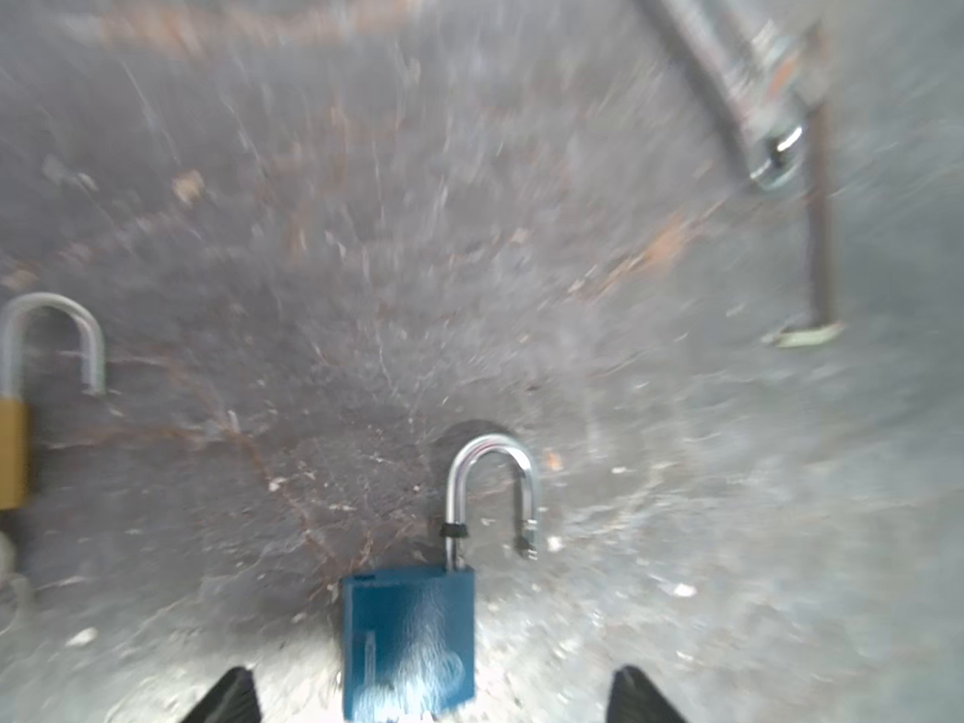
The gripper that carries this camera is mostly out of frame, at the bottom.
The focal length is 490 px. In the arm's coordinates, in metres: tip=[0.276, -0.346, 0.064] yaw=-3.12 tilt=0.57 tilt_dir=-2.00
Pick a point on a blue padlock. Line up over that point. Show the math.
Blue padlock: pixel (409, 640)
Where the gripper would land: (382, 626)
Error right in the picture ~ 0.008 m
Error up in the picture ~ -0.004 m
Picture right, in the arm's axes = (cos(yaw), sin(yaw)) = (cos(-3.12), sin(-3.12)) = (-1.000, -0.022)
Picture up, in the arm's axes = (-sin(yaw), cos(yaw)) = (0.022, -1.000)
Move = error right * picture right + error up * picture up = 0.008 * (-1.000, -0.022) + (-0.004) * (0.022, -1.000) = (-0.008, 0.004) m
New position = tip + move = (0.276, -0.346) + (-0.008, 0.004) = (0.268, -0.342) m
Distance to move = sqrt((-0.008)**2 + 0.004**2) = 0.009 m
Lined up before the move (within 0.02 m)? 0.009 < 0.02, so yes
